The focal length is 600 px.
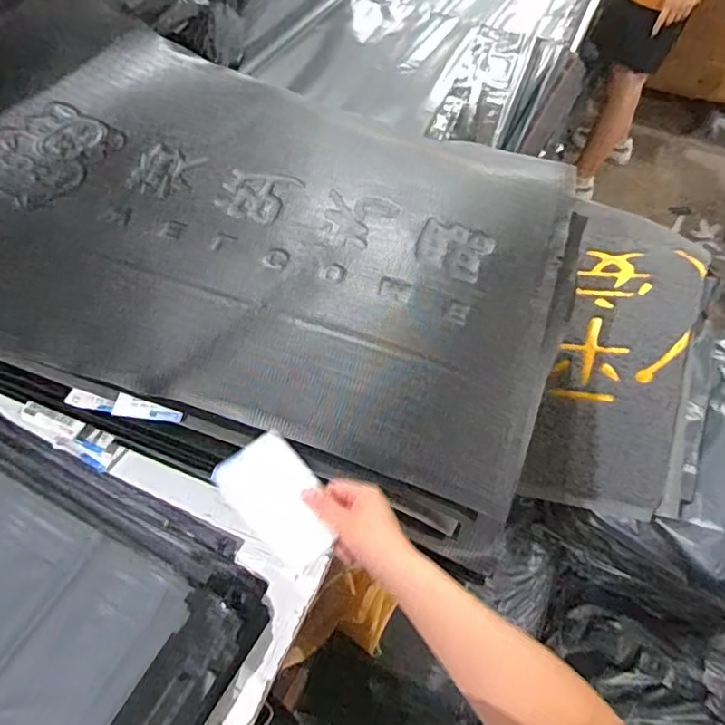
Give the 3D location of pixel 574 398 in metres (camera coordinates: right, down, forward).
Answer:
(0.349, 0.059, 0.990)

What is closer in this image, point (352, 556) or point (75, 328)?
point (352, 556)

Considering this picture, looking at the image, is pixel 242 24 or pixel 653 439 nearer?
pixel 653 439

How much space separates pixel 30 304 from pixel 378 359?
41.2 centimetres

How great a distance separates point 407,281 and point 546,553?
0.566m

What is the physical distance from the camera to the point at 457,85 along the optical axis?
1128mm

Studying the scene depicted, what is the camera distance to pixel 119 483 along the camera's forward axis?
0.681 metres

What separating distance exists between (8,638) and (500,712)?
426mm

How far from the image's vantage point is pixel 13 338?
0.675m

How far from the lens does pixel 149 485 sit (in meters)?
0.686

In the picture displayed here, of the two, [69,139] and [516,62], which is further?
[516,62]

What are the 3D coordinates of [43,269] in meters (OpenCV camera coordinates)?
(-0.389, -0.113, 0.732)

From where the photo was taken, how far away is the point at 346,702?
0.953 m

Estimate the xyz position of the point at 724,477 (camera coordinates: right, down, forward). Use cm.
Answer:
(56.7, 18.0, 94.1)

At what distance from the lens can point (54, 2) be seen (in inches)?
35.26

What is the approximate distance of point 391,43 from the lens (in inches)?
49.64

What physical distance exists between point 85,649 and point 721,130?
2.688 meters

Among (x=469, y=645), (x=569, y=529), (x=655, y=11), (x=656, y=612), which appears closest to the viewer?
(x=469, y=645)

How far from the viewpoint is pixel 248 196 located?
32.11 inches

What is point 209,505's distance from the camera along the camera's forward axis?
67.4cm

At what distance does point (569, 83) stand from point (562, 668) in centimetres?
111.8

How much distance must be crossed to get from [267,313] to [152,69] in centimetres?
48.7

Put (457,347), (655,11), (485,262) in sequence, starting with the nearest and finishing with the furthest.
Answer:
(457,347) → (485,262) → (655,11)
